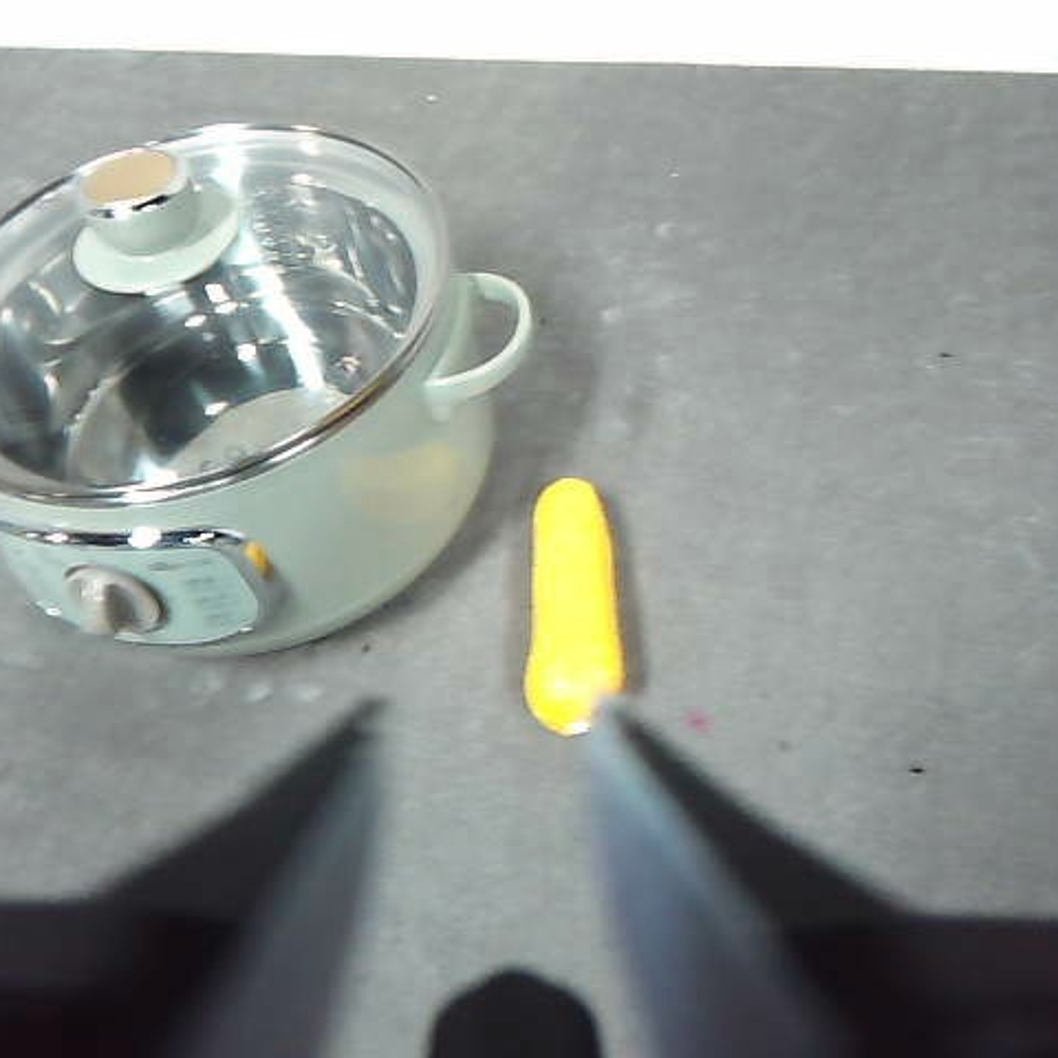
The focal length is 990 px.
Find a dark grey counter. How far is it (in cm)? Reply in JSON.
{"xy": [929, 333], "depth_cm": 55.0}
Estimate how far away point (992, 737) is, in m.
0.41
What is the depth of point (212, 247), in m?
0.40
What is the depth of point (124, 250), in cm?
39.8
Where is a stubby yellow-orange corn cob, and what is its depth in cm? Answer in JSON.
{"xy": [576, 600], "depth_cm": 43.6}
